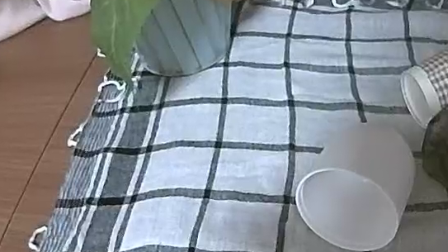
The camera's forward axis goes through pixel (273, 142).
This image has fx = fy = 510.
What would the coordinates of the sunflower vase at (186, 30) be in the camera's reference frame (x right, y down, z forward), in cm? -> (-7.7, -10.9, 45.4)
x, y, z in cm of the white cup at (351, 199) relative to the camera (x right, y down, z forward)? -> (5.1, 3.1, 31.4)
